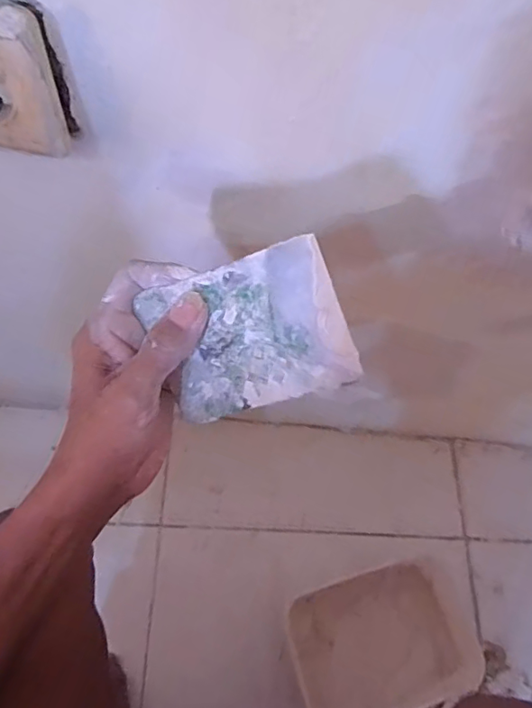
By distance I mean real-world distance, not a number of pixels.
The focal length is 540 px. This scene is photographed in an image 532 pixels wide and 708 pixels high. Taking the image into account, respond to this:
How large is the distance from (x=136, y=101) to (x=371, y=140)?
0.134 metres

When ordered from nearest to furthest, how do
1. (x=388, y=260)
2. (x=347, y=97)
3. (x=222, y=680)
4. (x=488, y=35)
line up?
(x=488, y=35)
(x=347, y=97)
(x=388, y=260)
(x=222, y=680)

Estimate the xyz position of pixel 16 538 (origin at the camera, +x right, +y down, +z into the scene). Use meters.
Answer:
(-0.131, 0.097, 0.282)

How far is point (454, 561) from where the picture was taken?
711mm

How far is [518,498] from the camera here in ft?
2.437

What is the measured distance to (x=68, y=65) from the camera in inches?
10.48

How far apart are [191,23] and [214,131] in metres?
0.067

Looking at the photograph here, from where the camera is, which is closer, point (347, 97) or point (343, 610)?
point (347, 97)

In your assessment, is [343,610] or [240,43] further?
[343,610]

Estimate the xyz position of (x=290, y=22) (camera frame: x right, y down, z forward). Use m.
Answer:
(0.011, -0.152, 0.241)

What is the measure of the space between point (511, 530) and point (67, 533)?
2.036 ft

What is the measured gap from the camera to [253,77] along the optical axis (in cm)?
26.6

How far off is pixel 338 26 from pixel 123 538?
2.190 ft

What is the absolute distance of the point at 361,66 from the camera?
0.863ft

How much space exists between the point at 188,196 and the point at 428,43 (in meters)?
0.176

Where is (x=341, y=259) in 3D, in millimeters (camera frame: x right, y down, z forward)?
(56, -71, 404)

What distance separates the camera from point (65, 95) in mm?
277

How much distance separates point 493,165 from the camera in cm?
31.3

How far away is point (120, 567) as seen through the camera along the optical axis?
71.4 centimetres

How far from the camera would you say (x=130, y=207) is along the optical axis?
39.0 centimetres

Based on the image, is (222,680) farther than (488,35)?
Yes

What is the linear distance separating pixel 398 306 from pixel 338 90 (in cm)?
22.1

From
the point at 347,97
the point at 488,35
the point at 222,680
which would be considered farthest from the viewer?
the point at 222,680
